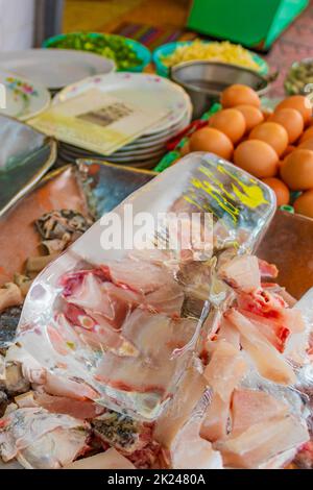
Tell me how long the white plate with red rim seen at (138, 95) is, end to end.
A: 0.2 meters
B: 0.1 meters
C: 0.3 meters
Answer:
A
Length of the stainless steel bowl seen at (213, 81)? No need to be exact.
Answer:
0.2 meters.
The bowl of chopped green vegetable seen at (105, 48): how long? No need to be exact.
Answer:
0.2 meters.
